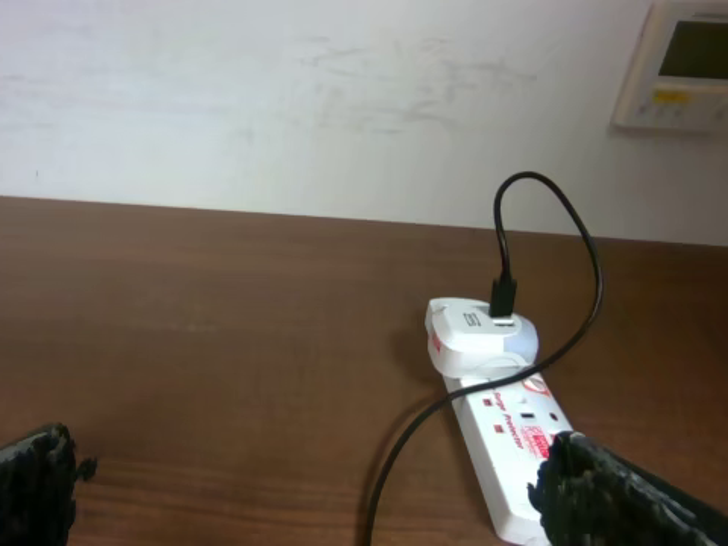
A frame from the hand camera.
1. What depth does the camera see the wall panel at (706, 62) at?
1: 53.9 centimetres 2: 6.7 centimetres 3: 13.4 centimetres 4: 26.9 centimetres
1
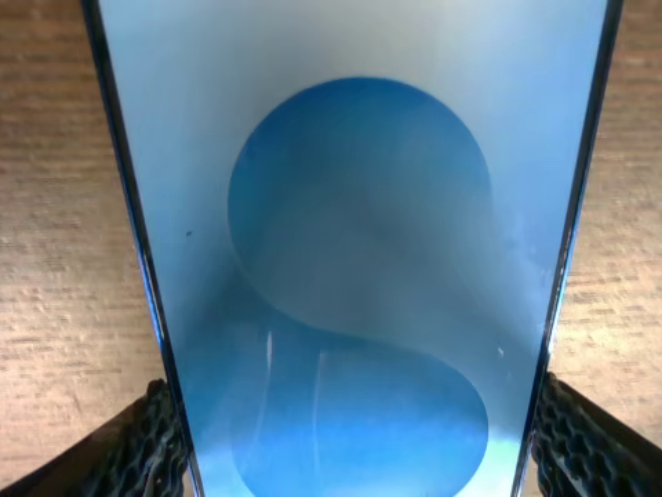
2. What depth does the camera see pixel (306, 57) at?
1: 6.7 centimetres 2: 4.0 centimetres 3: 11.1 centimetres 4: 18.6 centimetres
1
